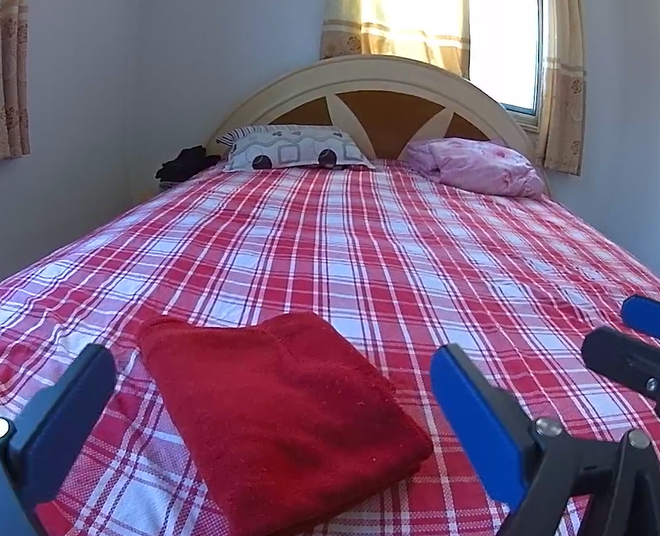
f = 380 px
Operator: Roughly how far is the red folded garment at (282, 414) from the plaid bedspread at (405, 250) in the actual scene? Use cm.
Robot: 55.8
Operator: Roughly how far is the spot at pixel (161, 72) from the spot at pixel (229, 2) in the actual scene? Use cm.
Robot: 56.8
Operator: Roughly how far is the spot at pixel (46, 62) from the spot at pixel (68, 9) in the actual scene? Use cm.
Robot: 30.3
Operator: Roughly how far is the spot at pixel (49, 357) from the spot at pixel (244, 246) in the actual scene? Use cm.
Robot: 44.1
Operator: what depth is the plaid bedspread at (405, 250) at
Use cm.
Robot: 79.0
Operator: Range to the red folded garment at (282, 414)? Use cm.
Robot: 29.1
